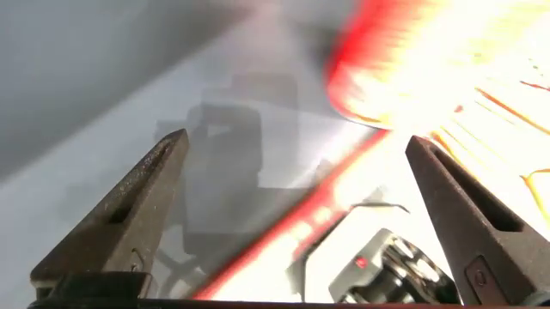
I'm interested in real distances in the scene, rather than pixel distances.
I'd like to know the distance between the spot at pixel (70, 81) and the spot at pixel (351, 293).

89.7 centimetres

Tell me how far into the scene the spot at pixel (166, 60) sits, measured from the camera.

19.4 centimetres

How far off is the spot at pixel (264, 232) from whoever took this picture?

16.9 centimetres

Of the spot at pixel (302, 198) and the spot at pixel (351, 293), is the latter farther from the camera? Yes or no?

yes

What's the distance between the spot at pixel (166, 60) and the spot at pixel (302, 198)?

13.3 centimetres

Is the spot at pixel (256, 200) out past 8.4 centimetres from the camera? Yes or no?

yes

What's the z-distance of the spot at pixel (128, 159) from the camera?

17.6 centimetres

Please verify whether the lens is less than 9 centimetres from the spot at pixel (70, 81). Yes or no?

no

